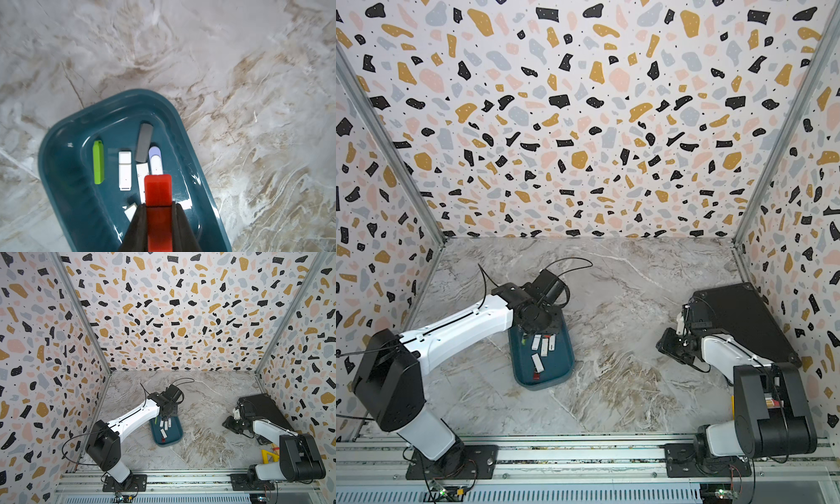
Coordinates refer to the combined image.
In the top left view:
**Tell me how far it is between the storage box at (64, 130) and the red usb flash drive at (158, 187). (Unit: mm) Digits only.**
137

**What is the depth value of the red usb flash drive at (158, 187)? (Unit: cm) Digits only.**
8.7

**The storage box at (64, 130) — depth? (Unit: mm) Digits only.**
157

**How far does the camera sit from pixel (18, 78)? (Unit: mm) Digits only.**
198

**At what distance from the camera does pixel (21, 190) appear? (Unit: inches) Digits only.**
7.9

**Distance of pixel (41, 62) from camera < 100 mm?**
Nope

